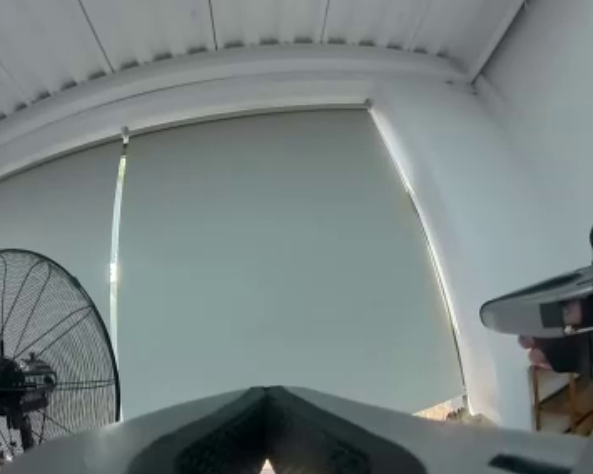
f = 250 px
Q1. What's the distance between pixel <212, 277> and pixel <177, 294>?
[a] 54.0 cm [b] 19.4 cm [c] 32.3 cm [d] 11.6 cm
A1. [b] 19.4 cm

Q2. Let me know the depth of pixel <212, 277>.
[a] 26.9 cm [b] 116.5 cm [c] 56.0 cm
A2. [b] 116.5 cm

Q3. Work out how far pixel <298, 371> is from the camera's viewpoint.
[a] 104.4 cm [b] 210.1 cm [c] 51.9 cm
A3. [a] 104.4 cm

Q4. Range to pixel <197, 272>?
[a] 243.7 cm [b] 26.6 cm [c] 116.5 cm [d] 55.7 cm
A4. [c] 116.5 cm

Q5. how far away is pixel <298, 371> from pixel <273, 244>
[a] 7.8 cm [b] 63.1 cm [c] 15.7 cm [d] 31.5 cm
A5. [b] 63.1 cm

